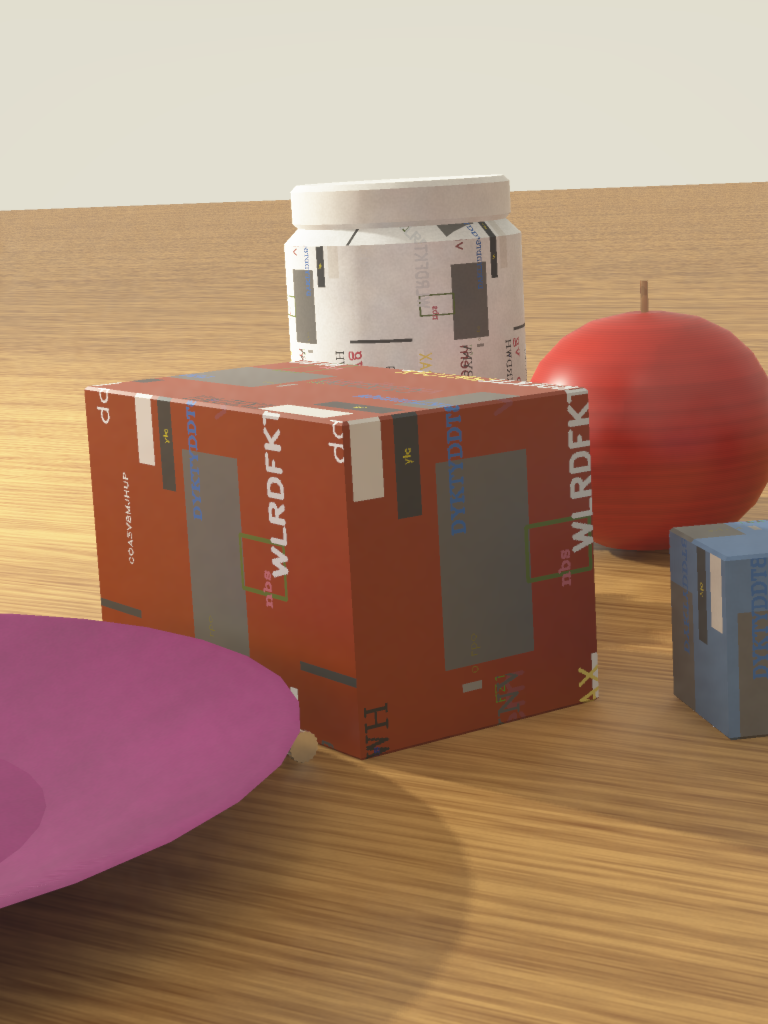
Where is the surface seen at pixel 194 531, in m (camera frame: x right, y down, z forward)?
(-0.046, 0.005, 0.500)

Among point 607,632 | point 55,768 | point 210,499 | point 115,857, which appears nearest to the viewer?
point 115,857

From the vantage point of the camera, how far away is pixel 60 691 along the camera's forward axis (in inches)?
18.85

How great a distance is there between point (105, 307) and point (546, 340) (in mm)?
662

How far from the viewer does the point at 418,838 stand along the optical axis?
0.400m

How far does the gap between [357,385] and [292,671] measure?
3.07 inches

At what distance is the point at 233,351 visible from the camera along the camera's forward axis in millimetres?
1421

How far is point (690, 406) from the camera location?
62.4 cm

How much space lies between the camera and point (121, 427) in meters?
0.523

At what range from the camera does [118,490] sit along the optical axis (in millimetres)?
530

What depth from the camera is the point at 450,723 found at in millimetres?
466

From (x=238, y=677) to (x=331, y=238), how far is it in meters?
0.269

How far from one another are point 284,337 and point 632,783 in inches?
43.47

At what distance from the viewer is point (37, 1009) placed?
1.079 feet

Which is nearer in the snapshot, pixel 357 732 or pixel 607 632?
pixel 357 732

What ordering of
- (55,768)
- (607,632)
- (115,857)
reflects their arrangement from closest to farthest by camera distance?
(115,857) → (55,768) → (607,632)

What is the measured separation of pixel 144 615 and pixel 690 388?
19.5 cm

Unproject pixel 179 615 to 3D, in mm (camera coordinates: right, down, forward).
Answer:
(-51, 26, 512)

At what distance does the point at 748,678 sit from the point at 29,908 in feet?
0.553

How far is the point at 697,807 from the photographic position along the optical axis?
0.410 metres

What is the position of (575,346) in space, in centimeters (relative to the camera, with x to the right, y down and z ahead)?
(6.1, -5.2, 64.5)

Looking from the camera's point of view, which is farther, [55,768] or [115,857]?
[55,768]
